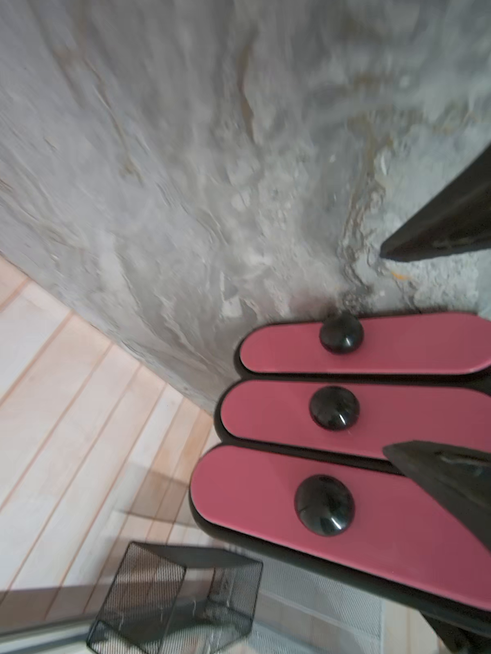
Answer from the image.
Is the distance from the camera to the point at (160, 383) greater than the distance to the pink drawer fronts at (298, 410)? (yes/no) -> yes
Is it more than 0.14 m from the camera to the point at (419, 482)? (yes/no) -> no
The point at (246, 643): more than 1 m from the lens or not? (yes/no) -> no
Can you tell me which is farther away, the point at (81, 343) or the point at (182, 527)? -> point at (182, 527)
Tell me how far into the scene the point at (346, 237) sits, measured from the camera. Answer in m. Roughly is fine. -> 0.19
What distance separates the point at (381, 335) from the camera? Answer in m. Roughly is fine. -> 0.21
